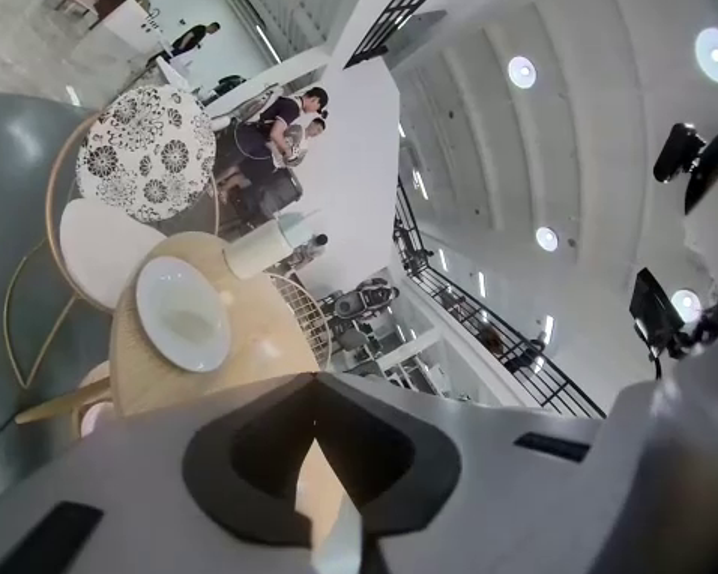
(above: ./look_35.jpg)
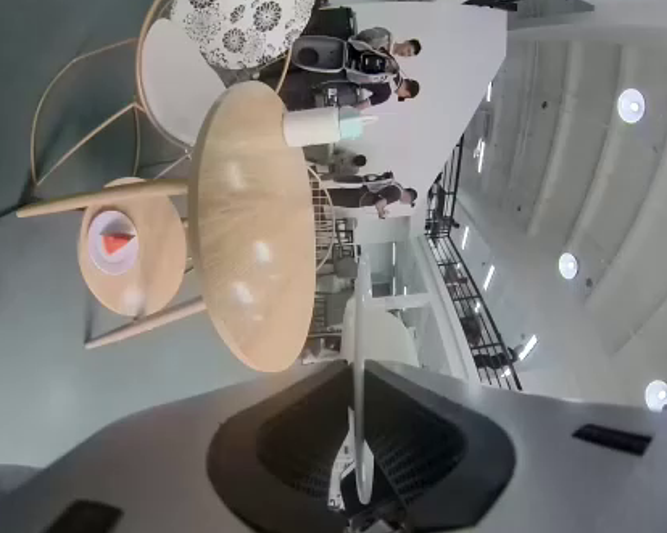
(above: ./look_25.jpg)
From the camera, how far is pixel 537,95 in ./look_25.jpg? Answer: 3.39 meters.
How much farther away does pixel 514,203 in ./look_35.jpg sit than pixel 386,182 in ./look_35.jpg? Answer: 0.79 meters.
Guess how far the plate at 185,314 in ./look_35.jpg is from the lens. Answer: 0.22 meters.
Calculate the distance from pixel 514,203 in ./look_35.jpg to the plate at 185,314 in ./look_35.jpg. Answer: 5.99 meters.
